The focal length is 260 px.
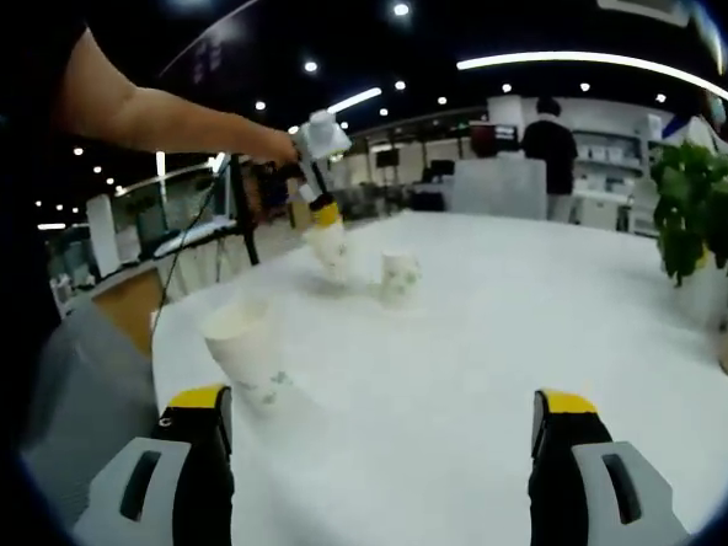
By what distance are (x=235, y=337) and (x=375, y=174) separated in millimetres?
5661

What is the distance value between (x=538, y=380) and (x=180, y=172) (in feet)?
21.966

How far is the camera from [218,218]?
2.529 feet

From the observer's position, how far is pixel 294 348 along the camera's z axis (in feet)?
1.111

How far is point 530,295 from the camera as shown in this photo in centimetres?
36.4

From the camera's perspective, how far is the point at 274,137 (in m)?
0.356

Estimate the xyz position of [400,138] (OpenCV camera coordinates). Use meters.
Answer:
(0.761, -2.957, 5.130)

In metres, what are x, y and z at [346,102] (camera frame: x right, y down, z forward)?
(-0.370, -3.141, 4.061)

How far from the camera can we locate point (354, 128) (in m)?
5.239

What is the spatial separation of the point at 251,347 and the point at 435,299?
0.302 m

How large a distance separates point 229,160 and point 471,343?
2.465ft

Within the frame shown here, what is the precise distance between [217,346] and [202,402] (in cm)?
12.1

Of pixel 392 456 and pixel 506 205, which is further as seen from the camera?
pixel 506 205

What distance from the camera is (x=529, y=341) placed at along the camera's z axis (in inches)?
10.49

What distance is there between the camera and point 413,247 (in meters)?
0.699

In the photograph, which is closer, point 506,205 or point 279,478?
point 279,478

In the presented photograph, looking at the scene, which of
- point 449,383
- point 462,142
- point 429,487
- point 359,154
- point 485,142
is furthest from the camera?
point 359,154

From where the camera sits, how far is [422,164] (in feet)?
17.046

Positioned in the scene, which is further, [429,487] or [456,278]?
[456,278]

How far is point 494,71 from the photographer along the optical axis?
3052 millimetres

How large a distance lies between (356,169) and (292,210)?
65.34 inches

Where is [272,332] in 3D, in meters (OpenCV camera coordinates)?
(-0.081, 0.052, 0.216)

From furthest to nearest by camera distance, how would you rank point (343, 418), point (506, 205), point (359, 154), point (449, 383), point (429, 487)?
1. point (359, 154)
2. point (506, 205)
3. point (449, 383)
4. point (343, 418)
5. point (429, 487)
